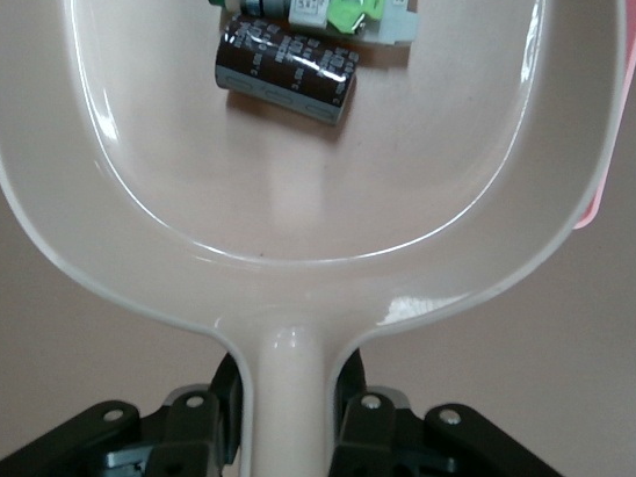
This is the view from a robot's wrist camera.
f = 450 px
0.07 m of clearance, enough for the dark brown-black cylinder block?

yes

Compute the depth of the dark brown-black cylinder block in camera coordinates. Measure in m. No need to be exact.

0.18

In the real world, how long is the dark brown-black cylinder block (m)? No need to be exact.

0.06

